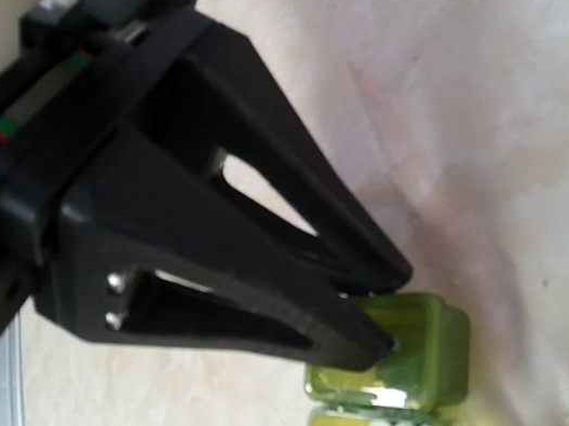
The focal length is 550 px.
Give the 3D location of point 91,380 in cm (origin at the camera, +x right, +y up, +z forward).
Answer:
(-10.2, -8.8, 27.6)

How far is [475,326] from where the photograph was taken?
14.3 cm

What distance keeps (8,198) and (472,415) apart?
0.398ft

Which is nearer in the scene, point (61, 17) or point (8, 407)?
point (61, 17)

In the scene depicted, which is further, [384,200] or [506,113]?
[384,200]

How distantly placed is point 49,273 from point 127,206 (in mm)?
36

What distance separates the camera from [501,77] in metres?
0.157

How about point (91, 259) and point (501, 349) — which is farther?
point (501, 349)

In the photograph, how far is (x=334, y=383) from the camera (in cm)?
14.0

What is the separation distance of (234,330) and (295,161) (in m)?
0.044

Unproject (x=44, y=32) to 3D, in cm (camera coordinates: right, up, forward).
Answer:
(-5.2, 3.9, 11.1)

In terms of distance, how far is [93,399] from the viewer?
0.269 m

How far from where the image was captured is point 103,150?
0.099 meters

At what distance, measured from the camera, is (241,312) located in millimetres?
138

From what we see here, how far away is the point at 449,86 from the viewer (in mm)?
170

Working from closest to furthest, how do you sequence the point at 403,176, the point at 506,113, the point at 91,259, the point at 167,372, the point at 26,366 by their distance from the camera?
the point at 91,259
the point at 506,113
the point at 403,176
the point at 167,372
the point at 26,366

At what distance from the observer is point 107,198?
0.311ft

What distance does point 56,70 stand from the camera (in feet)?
0.354

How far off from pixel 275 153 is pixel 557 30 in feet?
0.308

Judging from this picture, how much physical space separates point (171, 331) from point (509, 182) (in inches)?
3.91

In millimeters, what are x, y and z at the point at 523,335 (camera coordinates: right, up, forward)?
(61, -32, 133)

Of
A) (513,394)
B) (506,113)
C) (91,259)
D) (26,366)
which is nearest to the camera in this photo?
(91,259)

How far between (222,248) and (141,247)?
0.052 feet
